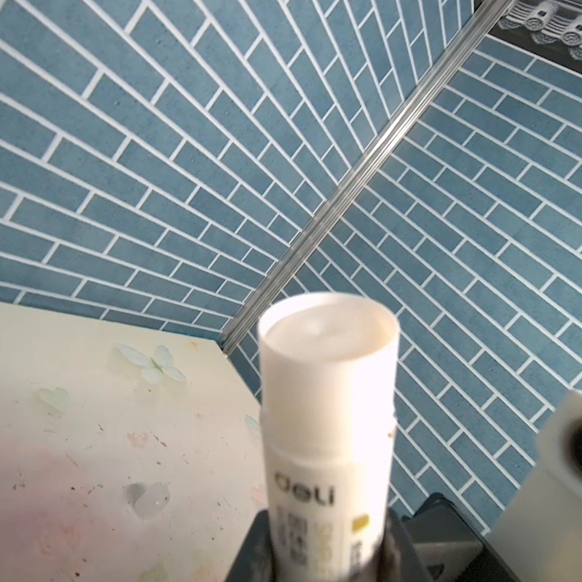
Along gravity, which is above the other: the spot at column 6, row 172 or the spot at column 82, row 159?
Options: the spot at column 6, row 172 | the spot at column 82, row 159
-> the spot at column 82, row 159
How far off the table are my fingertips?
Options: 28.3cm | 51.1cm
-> 28.3cm
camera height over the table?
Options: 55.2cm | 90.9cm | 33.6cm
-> 33.6cm
